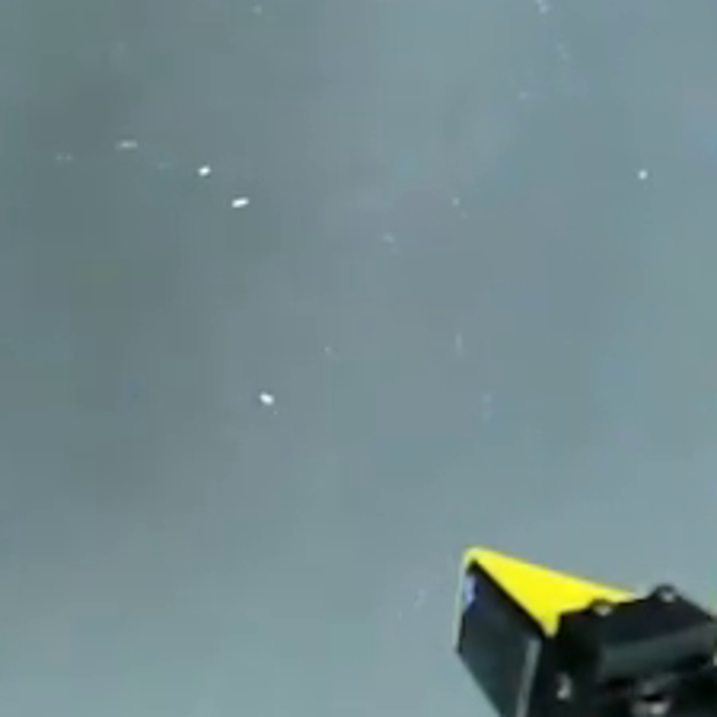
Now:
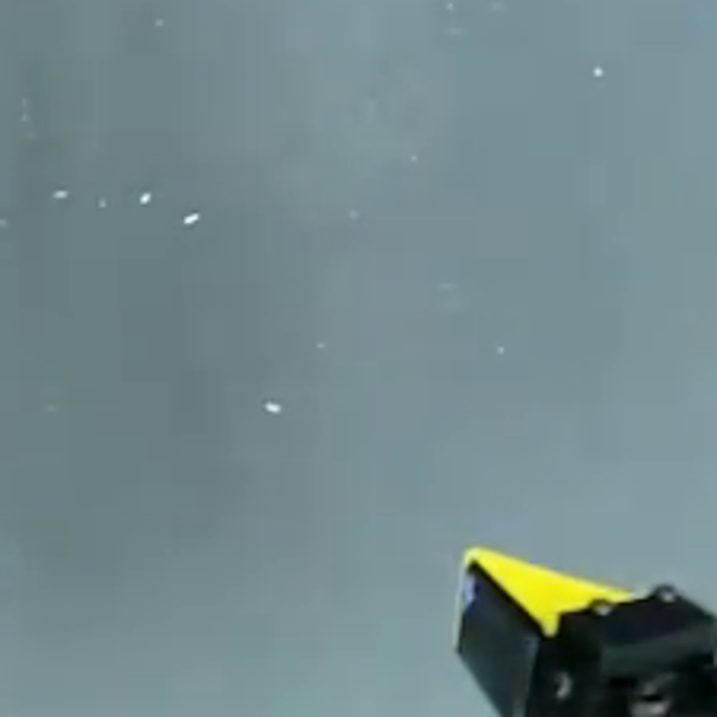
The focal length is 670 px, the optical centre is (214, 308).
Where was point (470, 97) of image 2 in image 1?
[521, 165]
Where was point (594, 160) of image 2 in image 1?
[615, 256]
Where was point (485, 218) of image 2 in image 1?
[504, 280]
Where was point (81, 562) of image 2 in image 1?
[42, 499]
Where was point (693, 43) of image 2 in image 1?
out of view
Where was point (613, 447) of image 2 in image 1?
[558, 523]
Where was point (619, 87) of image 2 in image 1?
[657, 196]
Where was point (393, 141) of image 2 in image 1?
[441, 186]
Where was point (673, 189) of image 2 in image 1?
[679, 303]
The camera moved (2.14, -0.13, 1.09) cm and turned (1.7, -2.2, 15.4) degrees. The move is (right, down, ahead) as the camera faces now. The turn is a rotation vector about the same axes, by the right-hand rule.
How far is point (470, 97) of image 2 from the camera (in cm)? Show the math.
Match in image 1: (521, 165)
Lens distortion: too large to triangulate
Depth by eye ≈ 31.3 cm
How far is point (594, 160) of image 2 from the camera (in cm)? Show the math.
Match in image 1: (615, 256)
Lens distortion: too large to triangulate
Depth by eye ≈ 32.3 cm
